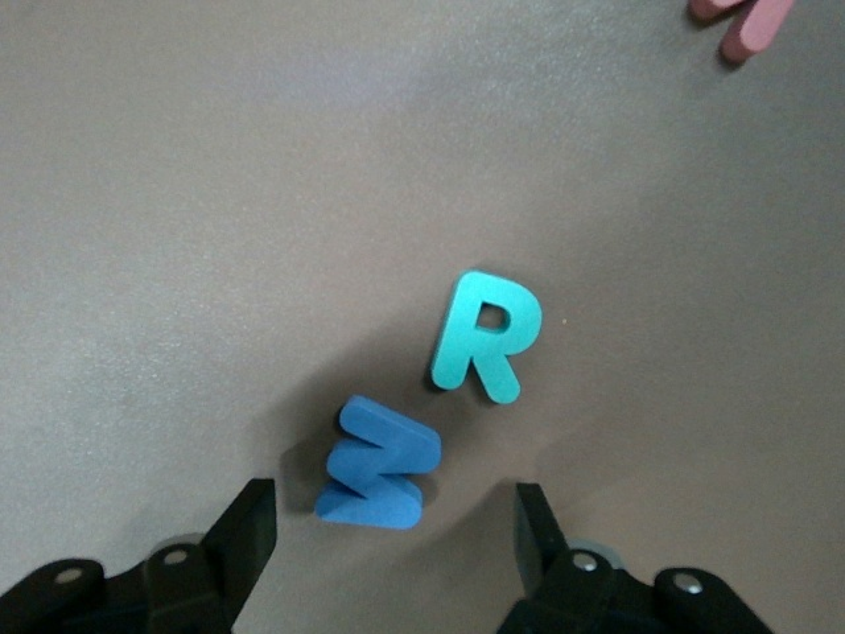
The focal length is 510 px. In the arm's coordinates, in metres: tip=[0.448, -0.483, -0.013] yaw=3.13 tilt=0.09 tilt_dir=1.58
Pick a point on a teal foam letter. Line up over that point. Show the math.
Teal foam letter: at (468, 342)
Where the gripper would land: (394, 516)
Gap right in the image ≈ 0.023 m
Gap up in the image ≈ 0.059 m
Image right, in the arm's axes = (cos(yaw), sin(yaw)) = (cos(3.13), sin(3.13)) = (-1.000, 0.012)
Image up, in the arm's axes = (-sin(yaw), cos(yaw)) = (-0.012, -1.000)
Move = gap right × image right + gap up × image up = 0.023 × (-1.000, 0.012) + 0.059 × (-0.012, -1.000) = (-0.024, -0.059) m
Goal = tip + move = (0.448, -0.483) + (-0.024, -0.059) = (0.424, -0.542) m
Distance to move = √((-0.024)² + (-0.059)²) = 0.064 m
Lined up before the move (within 0.02 m)? 0.064 ≥ 0.02, so no
